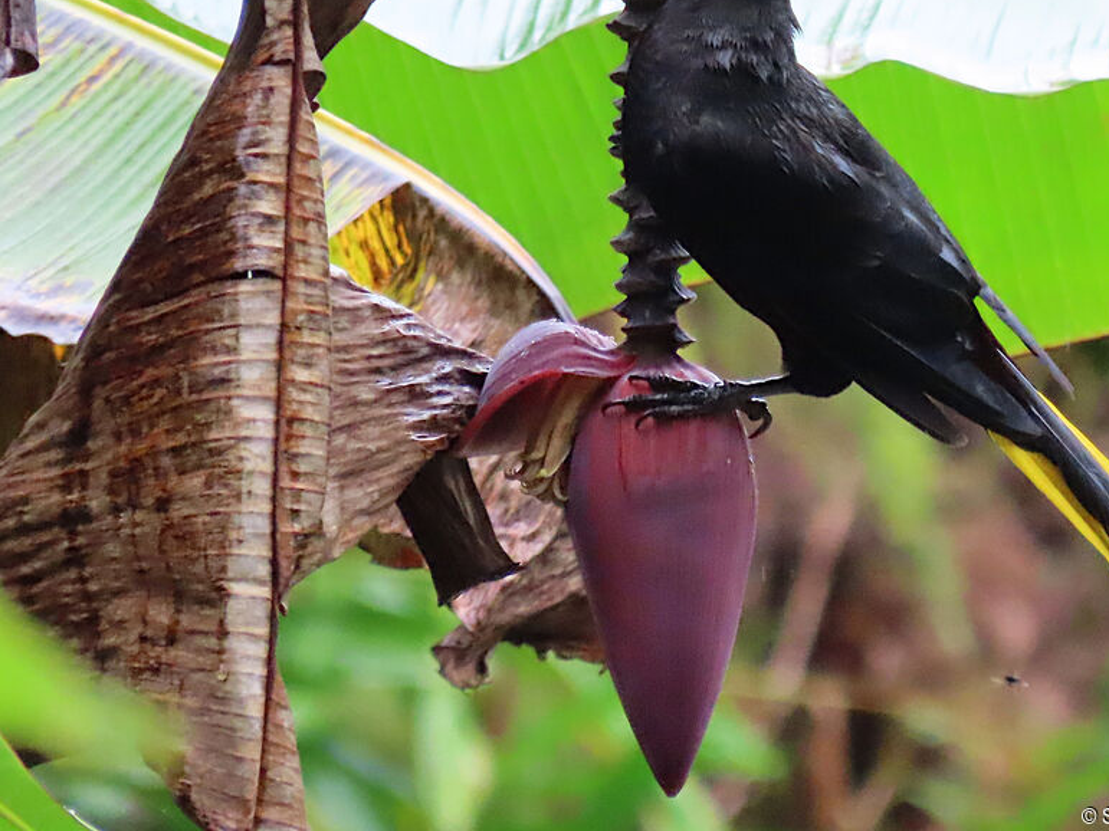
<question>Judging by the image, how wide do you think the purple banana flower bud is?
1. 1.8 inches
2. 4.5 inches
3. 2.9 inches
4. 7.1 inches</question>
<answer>3</answer>
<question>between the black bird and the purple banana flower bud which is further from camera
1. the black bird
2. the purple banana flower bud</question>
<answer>1</answer>
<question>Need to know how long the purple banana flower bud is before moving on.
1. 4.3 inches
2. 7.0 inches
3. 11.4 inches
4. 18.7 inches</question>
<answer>2</answer>
